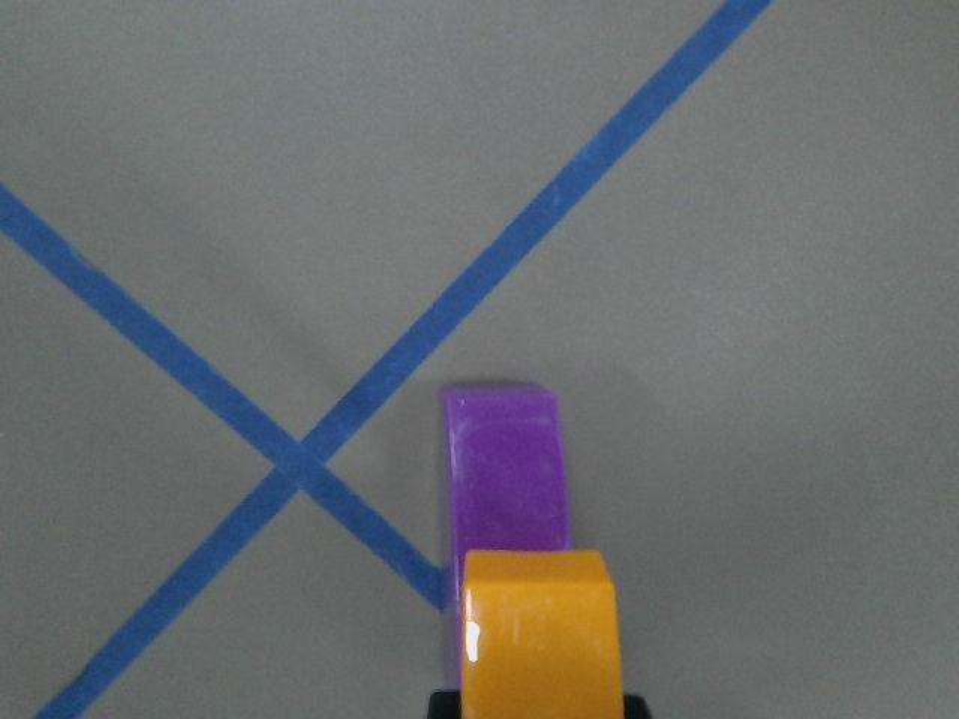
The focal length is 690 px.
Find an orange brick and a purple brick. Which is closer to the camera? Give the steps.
Orange brick: at (540, 629), depth ~ 13.6 cm
Purple brick: at (505, 468), depth ~ 18.1 cm
Comparison: 13.6 < 18.1
Closer: orange brick
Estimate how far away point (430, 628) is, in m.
0.214
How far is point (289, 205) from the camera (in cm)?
19.6
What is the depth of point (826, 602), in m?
0.220
